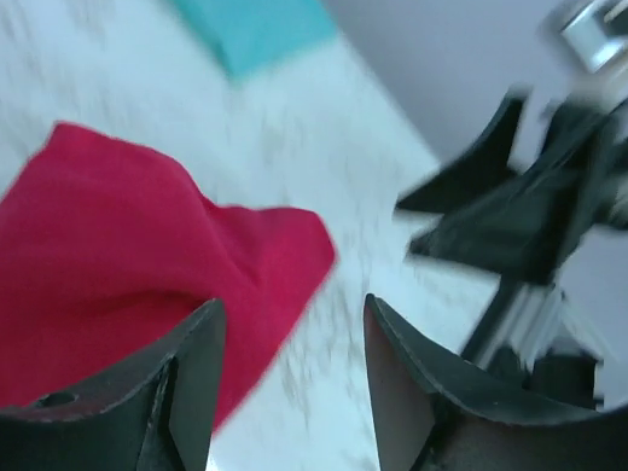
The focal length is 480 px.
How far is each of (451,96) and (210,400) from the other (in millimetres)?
753

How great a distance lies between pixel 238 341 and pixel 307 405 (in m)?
0.281

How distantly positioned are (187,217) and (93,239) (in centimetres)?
4.6

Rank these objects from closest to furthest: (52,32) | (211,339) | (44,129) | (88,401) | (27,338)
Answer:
1. (88,401)
2. (211,339)
3. (27,338)
4. (44,129)
5. (52,32)

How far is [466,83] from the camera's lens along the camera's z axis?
755 mm

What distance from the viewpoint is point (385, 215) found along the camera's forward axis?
2.093 feet

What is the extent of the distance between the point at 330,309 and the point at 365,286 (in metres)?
0.064

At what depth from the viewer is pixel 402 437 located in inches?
3.67

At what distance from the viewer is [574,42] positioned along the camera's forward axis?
28.2 cm

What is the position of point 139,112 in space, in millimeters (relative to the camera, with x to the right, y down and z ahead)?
(-181, -127, 485)

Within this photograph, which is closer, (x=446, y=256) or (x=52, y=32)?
(x=446, y=256)

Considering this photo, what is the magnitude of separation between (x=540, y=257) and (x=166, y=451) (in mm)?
239

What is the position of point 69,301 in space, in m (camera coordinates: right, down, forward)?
(-0.114, 0.031, 0.215)

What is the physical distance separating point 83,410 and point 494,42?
768mm

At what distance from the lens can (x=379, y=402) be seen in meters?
0.120

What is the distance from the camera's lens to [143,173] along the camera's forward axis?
0.253 meters

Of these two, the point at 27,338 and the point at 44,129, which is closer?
the point at 27,338

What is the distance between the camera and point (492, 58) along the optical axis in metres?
0.716

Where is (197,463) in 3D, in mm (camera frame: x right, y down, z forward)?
(-27, 52, 106)

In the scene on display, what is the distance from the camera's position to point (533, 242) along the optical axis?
26.4cm

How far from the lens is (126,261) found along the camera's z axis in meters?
0.220

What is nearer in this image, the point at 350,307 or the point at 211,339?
the point at 211,339

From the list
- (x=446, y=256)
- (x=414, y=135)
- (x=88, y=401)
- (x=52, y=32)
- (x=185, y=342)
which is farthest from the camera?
(x=414, y=135)
